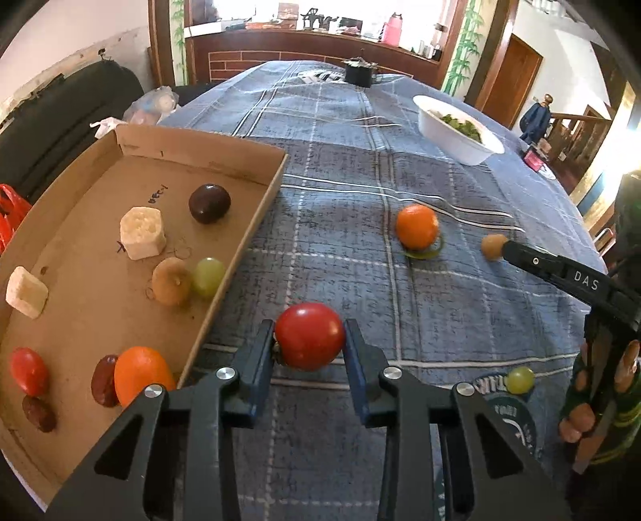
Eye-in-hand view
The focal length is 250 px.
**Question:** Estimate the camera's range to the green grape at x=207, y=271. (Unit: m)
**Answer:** 0.129

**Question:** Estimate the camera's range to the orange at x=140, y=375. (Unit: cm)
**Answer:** 8.2

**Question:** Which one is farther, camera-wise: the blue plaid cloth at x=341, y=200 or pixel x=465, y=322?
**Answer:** blue plaid cloth at x=341, y=200

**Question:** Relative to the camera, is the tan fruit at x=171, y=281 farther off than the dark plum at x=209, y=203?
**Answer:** Nope

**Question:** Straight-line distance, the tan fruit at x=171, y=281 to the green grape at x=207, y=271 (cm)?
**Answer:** 2.1

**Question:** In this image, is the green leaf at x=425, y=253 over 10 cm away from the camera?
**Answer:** Yep

